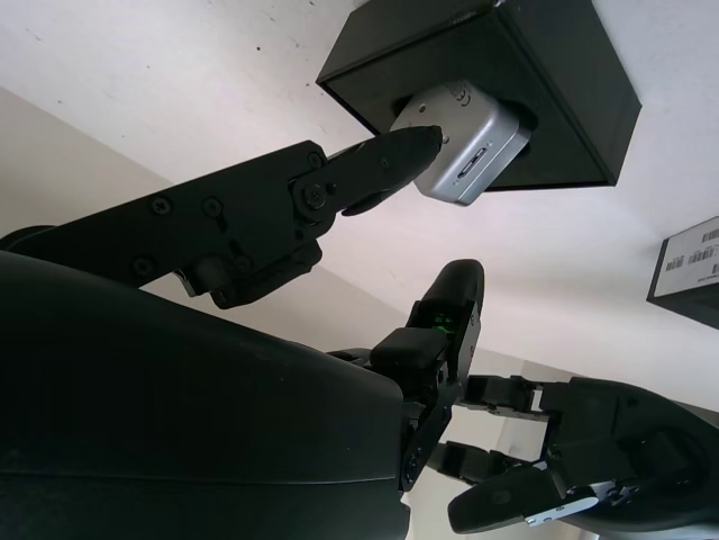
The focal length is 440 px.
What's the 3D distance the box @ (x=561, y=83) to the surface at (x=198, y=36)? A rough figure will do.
Roughly 213 mm.
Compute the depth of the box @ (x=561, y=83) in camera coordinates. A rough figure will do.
Roughly 129 mm.
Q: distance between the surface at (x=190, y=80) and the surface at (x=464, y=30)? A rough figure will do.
Roughly 253 mm.
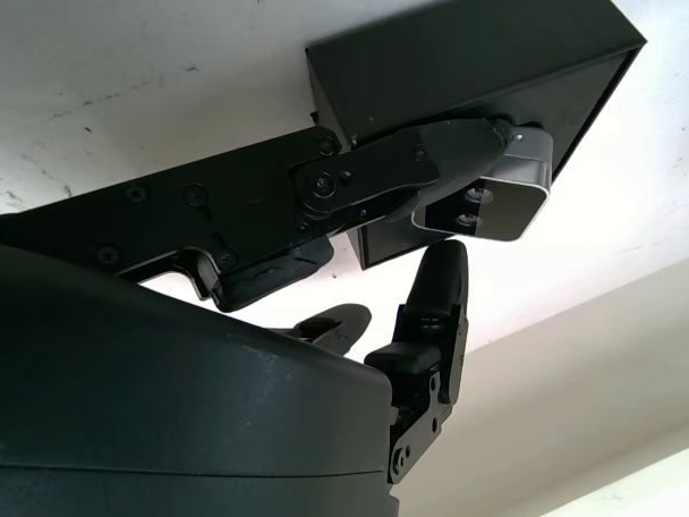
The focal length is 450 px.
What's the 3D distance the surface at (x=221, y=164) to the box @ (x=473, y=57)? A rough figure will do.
Roughly 73 mm.
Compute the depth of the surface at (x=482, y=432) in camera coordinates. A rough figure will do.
Roughly 929 mm.
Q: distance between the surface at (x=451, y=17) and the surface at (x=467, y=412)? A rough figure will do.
Roughly 944 mm.
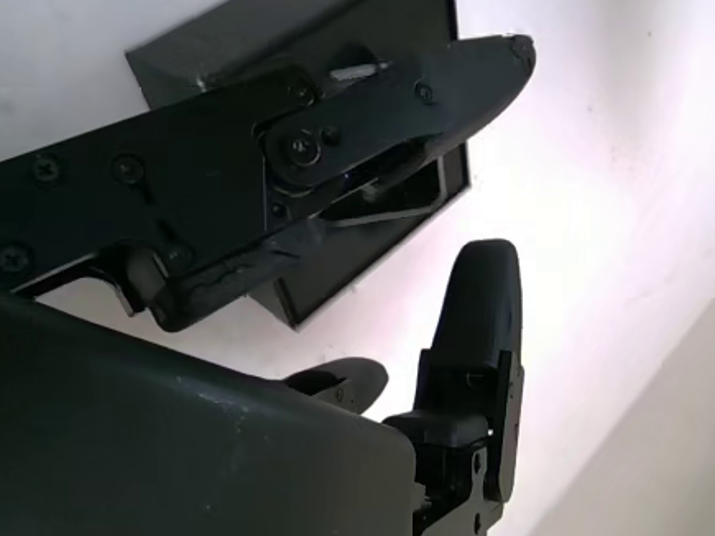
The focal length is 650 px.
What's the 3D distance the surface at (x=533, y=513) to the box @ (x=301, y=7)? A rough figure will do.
Roughly 587 mm.
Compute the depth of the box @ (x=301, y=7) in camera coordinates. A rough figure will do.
Roughly 162 mm.
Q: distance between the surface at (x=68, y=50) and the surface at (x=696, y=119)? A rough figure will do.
Roughly 451 mm.
